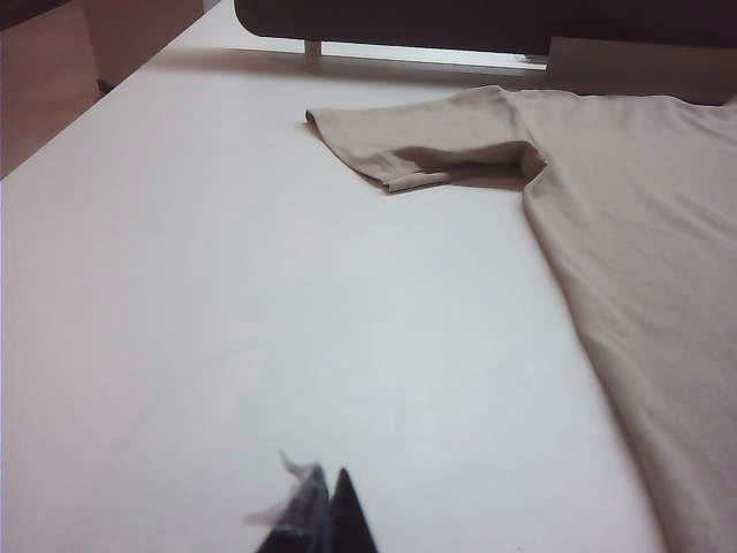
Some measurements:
forward reach from the fingertips to the fabric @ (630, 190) (millimeters):
366
the fabric side relative to gripper (left/right):
right
